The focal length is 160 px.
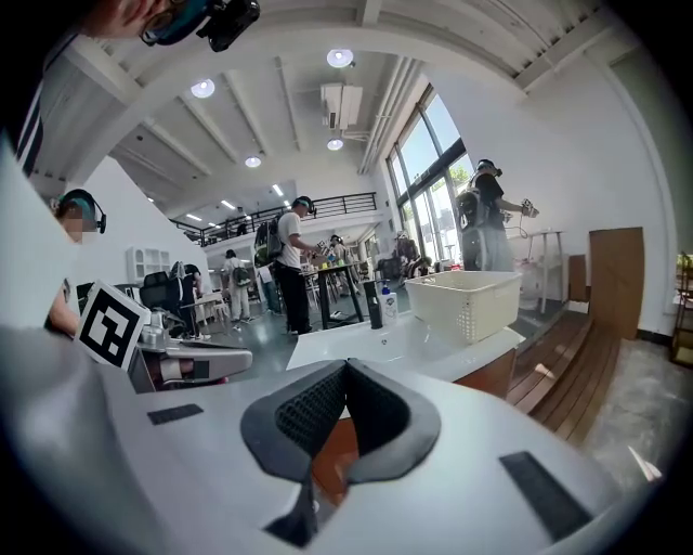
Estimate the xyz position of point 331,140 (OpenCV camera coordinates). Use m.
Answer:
(-0.499, -4.486, 4.309)

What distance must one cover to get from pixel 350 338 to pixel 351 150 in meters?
7.668

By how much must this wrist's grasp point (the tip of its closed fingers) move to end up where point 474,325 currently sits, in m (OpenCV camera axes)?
(0.310, 0.055, 0.219)

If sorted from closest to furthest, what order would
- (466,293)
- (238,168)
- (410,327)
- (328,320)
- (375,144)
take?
(466,293), (410,327), (328,320), (375,144), (238,168)

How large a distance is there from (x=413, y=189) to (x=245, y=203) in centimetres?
637.6

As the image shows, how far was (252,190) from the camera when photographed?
5.715 m

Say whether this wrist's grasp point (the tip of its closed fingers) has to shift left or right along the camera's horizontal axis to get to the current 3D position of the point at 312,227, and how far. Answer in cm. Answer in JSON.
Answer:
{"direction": "left", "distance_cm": 131.4}

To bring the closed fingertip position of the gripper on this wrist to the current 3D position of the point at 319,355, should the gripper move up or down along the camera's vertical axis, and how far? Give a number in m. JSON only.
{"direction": "down", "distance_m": 0.177}

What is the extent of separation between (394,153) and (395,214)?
2.083 metres

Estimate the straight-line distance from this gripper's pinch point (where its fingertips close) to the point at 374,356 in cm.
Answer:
37.9

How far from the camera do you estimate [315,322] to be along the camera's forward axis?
245.5 cm

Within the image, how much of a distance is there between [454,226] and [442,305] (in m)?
3.532

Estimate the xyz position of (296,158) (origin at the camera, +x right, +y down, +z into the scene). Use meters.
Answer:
(-2.086, -4.942, 5.618)

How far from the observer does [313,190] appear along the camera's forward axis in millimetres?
5955

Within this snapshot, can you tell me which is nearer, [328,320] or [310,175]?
[328,320]

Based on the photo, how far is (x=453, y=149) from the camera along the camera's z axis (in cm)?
230.1

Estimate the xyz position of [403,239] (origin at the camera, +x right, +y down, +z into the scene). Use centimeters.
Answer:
(165.3, -121.8, 462.5)

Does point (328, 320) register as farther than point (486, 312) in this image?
Yes

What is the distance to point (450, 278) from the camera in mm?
658

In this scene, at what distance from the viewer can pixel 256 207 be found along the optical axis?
5.945 metres

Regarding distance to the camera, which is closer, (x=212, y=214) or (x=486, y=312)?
(x=486, y=312)

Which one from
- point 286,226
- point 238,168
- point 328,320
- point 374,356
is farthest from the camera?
point 238,168

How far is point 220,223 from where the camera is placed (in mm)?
5825

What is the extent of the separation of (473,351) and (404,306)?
2.129 meters

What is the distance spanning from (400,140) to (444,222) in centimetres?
308.5

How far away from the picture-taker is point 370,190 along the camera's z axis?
6.221 m

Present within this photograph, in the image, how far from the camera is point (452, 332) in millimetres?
400
